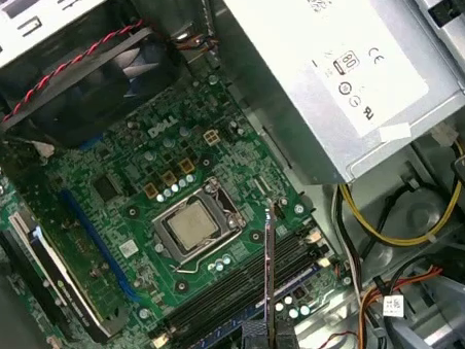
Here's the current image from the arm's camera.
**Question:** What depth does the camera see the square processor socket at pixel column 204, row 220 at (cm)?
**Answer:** The square processor socket at pixel column 204, row 220 sits about 33.8 centimetres away.

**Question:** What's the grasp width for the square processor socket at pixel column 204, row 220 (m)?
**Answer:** About 0.068 metres.

